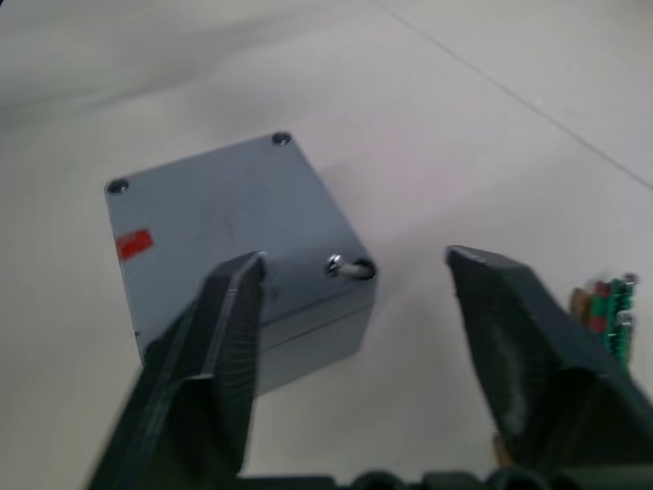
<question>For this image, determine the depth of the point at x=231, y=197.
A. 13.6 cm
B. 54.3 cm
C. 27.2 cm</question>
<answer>A</answer>
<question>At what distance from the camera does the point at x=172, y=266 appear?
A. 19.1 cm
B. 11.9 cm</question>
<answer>B</answer>
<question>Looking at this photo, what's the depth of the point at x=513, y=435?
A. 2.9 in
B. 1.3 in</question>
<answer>A</answer>
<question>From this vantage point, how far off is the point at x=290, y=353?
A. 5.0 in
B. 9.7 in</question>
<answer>A</answer>
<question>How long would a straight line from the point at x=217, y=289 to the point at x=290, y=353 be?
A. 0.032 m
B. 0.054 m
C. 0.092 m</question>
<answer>B</answer>
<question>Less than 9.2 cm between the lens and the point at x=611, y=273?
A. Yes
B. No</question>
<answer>B</answer>
